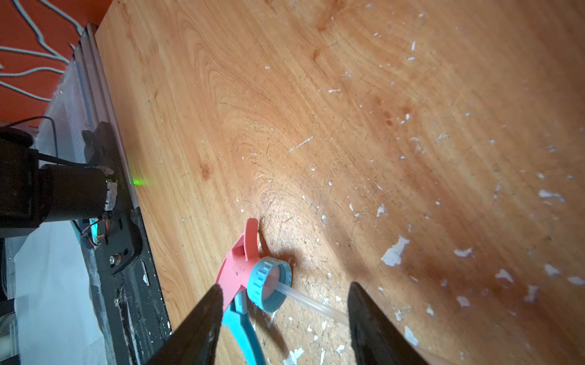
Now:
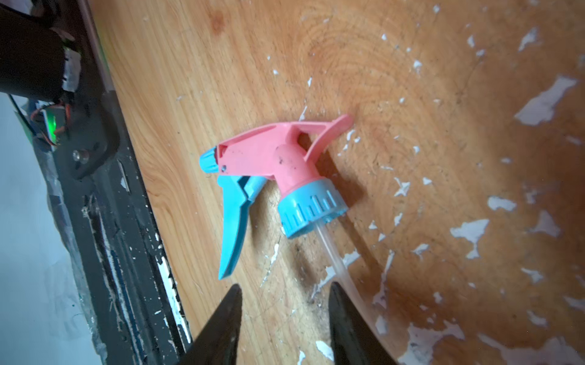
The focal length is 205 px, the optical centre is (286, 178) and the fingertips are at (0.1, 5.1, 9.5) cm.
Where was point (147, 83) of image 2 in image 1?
[161, 206]
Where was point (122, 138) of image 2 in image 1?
[144, 244]
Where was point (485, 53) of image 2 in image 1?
[359, 216]
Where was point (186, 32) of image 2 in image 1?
[186, 175]
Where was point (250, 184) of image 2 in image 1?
[237, 303]
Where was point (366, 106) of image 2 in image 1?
[297, 242]
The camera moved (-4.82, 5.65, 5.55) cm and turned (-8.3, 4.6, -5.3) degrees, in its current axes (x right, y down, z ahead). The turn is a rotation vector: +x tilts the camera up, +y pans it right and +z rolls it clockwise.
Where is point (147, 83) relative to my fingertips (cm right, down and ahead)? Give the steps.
Match in image 1: (161, 206)
Lens distortion: small, but non-square pixels can throw off triangulation
Depth ≈ 16.9 cm
Right of the camera ≈ -11.5 cm
Down from the camera ≈ -7.3 cm
From the fingertips = (right, down, depth) - fingertips = (-11.5, -7.3, 16.9) - (0.1, 5.1, 9.5) = (-11.6, -12.4, 7.4) cm
Would the fingertips close on that exact spot? no
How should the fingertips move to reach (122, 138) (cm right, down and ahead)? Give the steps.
Match in image 1: (144, 244)
Lens distortion: small, but non-square pixels can throw off triangulation
Depth ≈ 18.7 cm
Right of the camera ≈ -15.0 cm
Down from the camera ≈ -3.4 cm
From the fingertips = (right, down, depth) - fingertips = (-15.0, -3.4, 18.7) - (0.1, 5.1, 9.5) = (-15.1, -8.5, 9.2) cm
Would the fingertips close on that exact spot? no
